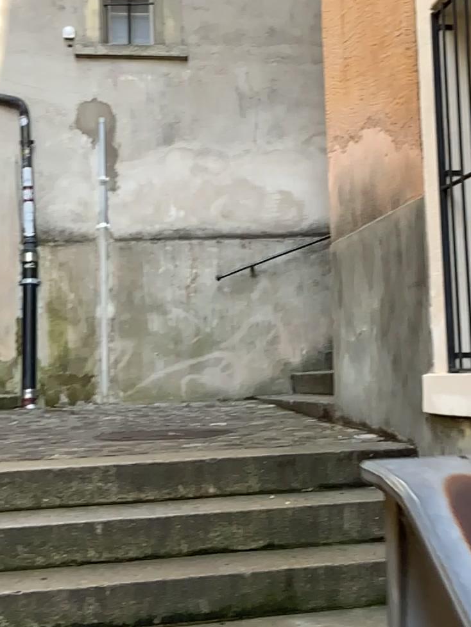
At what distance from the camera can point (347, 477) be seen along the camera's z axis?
4.15 m

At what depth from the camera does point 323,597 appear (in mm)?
3472

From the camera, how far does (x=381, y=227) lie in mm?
4595

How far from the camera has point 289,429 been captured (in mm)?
4411

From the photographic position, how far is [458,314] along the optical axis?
12.6 feet

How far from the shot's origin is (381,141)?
4640mm

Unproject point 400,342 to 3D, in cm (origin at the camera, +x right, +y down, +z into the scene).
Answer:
(69, 12, 428)

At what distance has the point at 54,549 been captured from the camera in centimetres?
369

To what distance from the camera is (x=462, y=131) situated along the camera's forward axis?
3.99 meters

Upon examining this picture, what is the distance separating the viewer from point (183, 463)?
13.4ft
